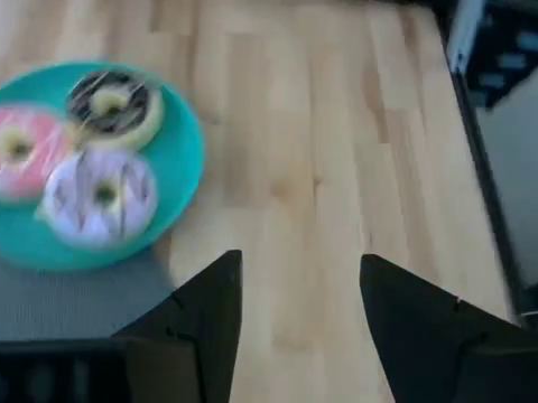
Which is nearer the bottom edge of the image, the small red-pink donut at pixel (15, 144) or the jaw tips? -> The jaw tips are closer to the bottom edge than the small red-pink donut at pixel (15, 144).
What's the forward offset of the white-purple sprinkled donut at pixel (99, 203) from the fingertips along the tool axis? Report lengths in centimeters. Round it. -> Approximately 16cm.
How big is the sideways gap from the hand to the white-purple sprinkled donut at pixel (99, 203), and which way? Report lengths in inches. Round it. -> Roughly 6in to the left.
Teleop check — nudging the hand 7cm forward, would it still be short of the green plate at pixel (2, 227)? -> yes
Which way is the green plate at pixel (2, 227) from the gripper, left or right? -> I'm going with left.
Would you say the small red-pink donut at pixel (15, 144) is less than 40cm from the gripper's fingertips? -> yes
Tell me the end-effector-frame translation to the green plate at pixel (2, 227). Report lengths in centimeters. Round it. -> It's 22cm to the left, 6cm down and 16cm forward.
